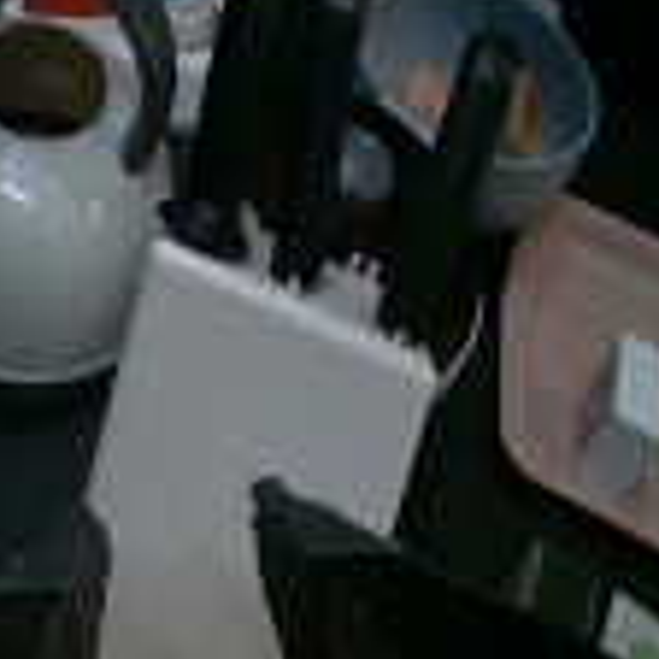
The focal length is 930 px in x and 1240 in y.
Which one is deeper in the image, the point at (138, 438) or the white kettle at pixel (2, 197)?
It's the white kettle at pixel (2, 197).

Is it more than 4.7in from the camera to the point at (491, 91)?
Yep.

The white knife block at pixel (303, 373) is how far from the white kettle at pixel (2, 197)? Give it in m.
I get 0.157m.

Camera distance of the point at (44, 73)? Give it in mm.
The camera is 369mm from the point at (44, 73).

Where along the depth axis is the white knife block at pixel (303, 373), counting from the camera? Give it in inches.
I'd say 8.7in.

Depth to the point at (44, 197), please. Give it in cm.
Close to 32.5cm.

